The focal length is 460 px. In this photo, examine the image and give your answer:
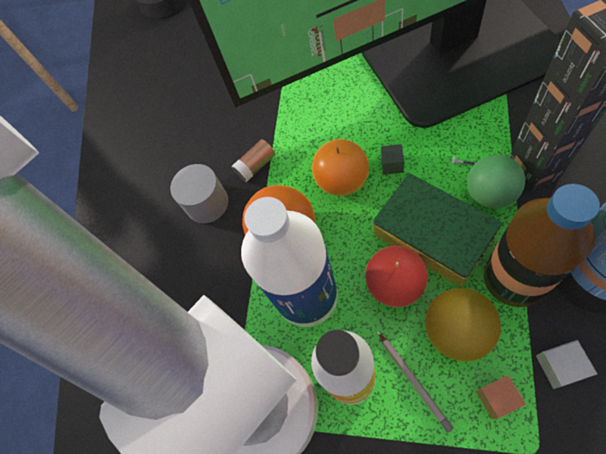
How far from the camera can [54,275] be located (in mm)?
207

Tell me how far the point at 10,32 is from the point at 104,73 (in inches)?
32.17

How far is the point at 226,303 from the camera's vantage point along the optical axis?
0.512 meters

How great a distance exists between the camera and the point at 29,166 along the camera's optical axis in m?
1.473

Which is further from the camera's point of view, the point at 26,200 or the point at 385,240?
the point at 385,240

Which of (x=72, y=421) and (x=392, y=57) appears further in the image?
(x=392, y=57)

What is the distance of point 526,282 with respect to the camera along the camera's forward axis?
0.400m

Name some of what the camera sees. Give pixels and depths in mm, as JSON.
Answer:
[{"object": "cylinder", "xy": [199, 193], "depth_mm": 521}, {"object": "bottle", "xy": [542, 246], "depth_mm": 353}, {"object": "pencil", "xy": [417, 384], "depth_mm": 440}, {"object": "block", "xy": [566, 364], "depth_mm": 412}]

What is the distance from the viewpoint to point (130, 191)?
0.595m

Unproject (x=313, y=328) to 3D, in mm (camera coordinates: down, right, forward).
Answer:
(106, 11, 485)

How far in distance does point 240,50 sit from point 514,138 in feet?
1.076

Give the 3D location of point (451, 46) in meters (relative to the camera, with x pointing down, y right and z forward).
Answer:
(-0.231, 0.190, 0.595)

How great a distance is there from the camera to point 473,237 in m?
0.461

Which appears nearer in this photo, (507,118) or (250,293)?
(250,293)

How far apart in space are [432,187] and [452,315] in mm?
148

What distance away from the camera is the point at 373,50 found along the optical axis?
618mm

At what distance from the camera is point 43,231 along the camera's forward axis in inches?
8.14

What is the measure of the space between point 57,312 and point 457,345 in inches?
12.56
